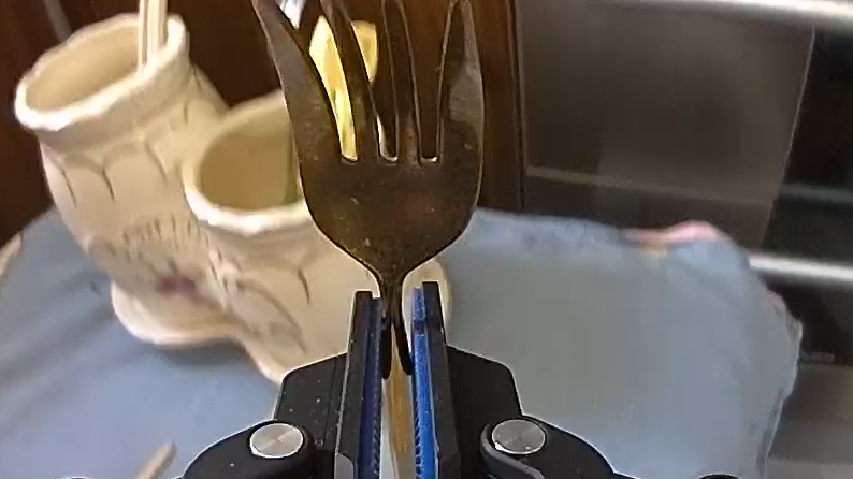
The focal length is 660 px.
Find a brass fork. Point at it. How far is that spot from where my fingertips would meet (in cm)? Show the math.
Where the fingertips would meet: at (405, 330), depth: about 12.9 cm
Brass fork: at (395, 201), depth: about 11.8 cm
Forward = object depth - fingertip depth = 11.8 - 12.9 = -1.1 cm
Right of the fingertips: about -0.2 cm
Down from the fingertips: about -2.7 cm
Distance = sqrt(forward^2 + right^2 + down^2) = sqrt((-1.1)^2 + (-0.2)^2 + (-2.7)^2) = 2.9 cm
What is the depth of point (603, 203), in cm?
51.1
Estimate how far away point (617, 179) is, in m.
0.491
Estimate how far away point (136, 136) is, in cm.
24.7
